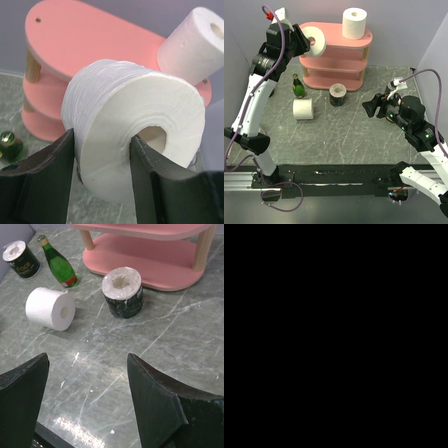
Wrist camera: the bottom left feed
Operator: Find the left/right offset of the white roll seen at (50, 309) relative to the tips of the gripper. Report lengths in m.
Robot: 0.112 to the left
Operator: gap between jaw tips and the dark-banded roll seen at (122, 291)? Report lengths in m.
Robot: 0.327
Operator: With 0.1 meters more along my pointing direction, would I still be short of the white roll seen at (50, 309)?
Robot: yes
